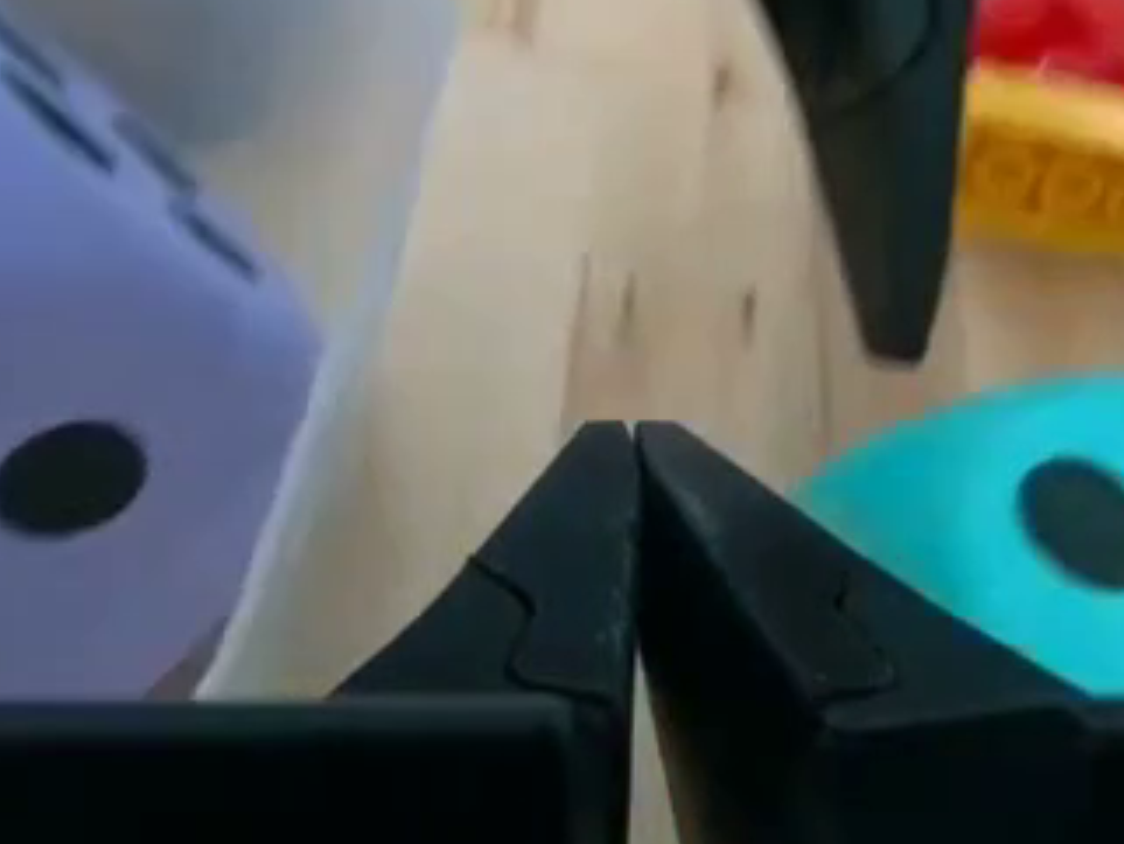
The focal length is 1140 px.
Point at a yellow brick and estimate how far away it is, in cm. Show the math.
Location: (1097, 166)
Opposite edges: (1087, 248), (1109, 89)
Size in the image = √((1109 − 1087)² + (248 − 89)²) = 161 px
Real size ≈ 3.9 cm
Distance = focal length × real size / size in the image = 1140 × 3.9 / 161 = 27.6 cm
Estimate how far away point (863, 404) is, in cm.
23.9
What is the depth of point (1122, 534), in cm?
12.8
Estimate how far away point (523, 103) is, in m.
0.285
